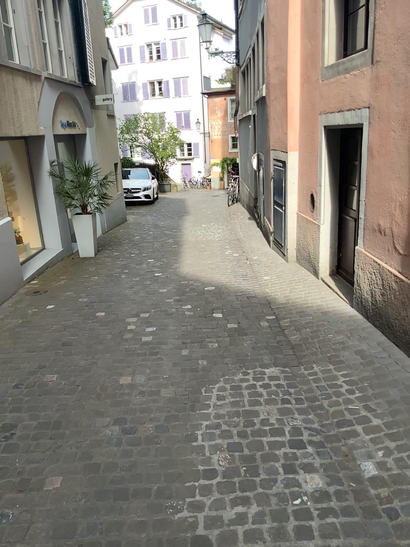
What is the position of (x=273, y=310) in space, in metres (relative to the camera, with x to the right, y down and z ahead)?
(0.68, 0.42, 4.48)

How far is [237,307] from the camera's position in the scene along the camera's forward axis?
4.60m

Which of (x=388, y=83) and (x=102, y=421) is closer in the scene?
(x=102, y=421)

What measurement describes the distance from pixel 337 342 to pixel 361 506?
1.69 meters

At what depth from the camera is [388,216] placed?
11.1ft

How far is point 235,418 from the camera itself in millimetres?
2697

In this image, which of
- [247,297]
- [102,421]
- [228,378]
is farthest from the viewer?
[247,297]

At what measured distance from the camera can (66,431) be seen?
2617mm

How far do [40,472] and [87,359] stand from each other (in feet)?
4.23

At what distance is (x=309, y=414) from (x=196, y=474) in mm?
820

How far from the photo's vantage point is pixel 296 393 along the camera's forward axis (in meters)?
2.94

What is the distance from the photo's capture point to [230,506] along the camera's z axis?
6.72 ft

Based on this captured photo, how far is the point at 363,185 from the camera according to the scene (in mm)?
3768

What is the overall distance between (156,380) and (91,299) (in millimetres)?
2066

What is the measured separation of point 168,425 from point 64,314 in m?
2.29

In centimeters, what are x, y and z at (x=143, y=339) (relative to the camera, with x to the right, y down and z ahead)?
(-52, 62, 390)

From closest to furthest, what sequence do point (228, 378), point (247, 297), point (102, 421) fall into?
point (102, 421) → point (228, 378) → point (247, 297)

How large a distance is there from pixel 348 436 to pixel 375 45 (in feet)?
9.05

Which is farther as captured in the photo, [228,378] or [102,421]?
[228,378]

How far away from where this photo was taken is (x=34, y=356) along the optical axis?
3607 millimetres

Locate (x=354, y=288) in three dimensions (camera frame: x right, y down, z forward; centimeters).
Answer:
(138, 19, 415)

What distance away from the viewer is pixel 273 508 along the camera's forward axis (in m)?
2.02
